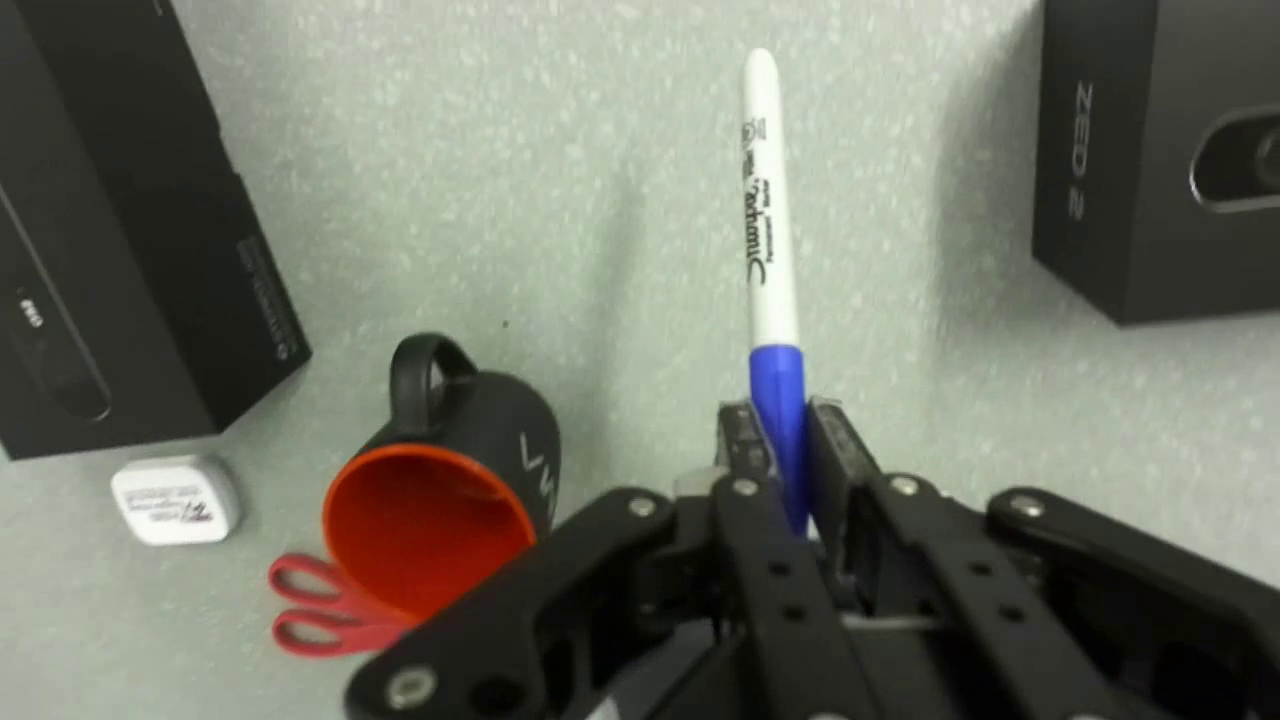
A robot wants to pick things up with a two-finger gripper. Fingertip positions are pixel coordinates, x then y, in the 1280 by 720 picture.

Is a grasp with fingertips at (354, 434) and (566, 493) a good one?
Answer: Yes

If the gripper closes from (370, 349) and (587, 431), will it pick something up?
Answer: No

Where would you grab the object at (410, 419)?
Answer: [[349, 450], [555, 526]]

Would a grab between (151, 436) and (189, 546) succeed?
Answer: Yes

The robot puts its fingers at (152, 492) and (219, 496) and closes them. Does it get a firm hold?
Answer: No

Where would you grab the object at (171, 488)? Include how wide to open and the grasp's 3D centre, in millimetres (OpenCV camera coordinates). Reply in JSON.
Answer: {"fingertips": [[108, 475], [263, 513]], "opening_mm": 88, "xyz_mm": [-254, 73, 407]}

